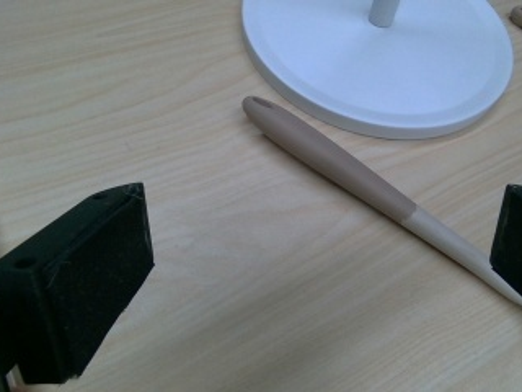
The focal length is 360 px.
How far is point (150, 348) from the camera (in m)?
0.160
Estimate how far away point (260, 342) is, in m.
0.167
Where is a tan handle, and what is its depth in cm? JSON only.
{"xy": [335, 164], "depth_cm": 19.9}
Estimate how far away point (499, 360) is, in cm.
17.6
